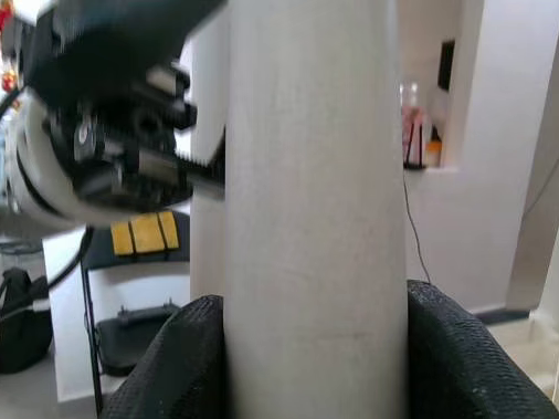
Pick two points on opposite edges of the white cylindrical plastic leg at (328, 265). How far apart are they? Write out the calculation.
Physical size ~ 3.1 cm
Endpoints: (227, 265), (404, 265)
Size in pixels = 404 - 227 = 177 px
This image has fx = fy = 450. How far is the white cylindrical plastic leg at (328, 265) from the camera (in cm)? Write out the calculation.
Depth = focal length * physical size / size in pixels = 450 * 3.1 / 177 = 7.9 cm
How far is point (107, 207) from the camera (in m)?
0.189
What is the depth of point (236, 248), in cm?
8.0
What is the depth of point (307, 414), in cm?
7.2
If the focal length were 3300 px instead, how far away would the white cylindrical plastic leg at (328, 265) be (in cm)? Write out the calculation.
Depth = focal length * physical size / size in pixels = 3300 * 3.1 / 177 = 57.8 cm
